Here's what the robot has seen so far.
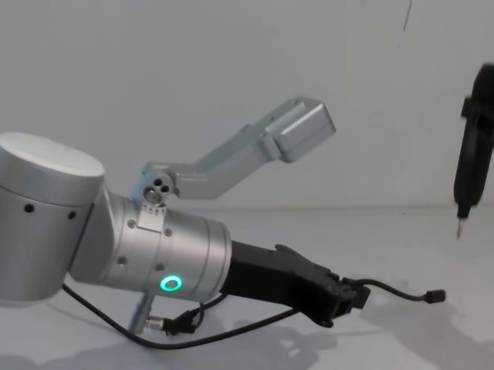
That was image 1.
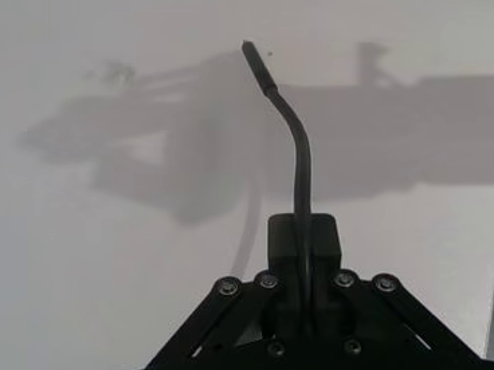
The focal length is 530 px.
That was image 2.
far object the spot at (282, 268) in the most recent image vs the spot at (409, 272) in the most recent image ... The spot at (409, 272) in the most recent image
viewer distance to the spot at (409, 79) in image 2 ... 28.6 cm
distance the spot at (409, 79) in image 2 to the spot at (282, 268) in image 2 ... 17.5 cm
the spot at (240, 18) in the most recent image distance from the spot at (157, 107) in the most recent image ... 8.3 cm
